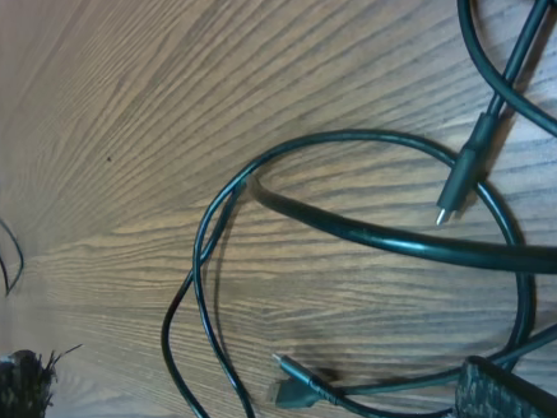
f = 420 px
Q: Given the gripper's current pointing direction, how far ahead of the fingertips is the small plug at <469, 167> in mm?
A: 64 mm
Q: Could you work out how far sideways the hand needs to shift to line up with the small plug at <469, 167> in mm?
A: 72 mm right
